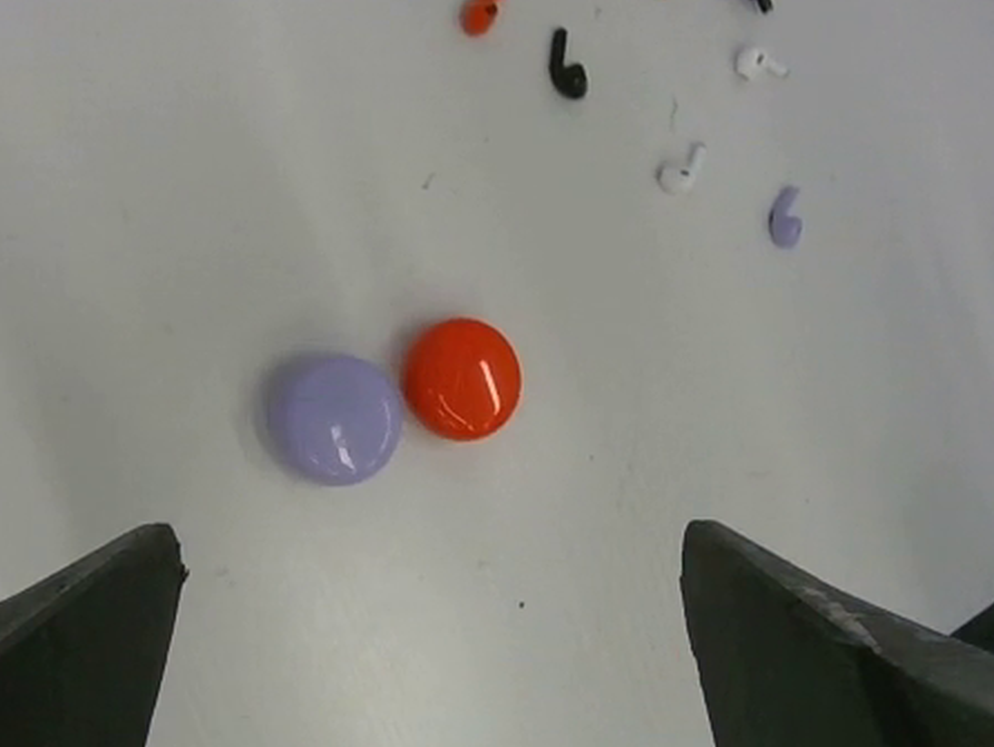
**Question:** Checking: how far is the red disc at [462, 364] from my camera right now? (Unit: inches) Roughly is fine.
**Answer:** approximately 13 in

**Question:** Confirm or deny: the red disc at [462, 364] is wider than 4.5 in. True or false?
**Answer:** false

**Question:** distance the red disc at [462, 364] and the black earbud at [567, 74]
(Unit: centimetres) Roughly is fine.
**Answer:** approximately 15 cm

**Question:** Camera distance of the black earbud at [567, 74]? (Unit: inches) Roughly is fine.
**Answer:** approximately 15 in

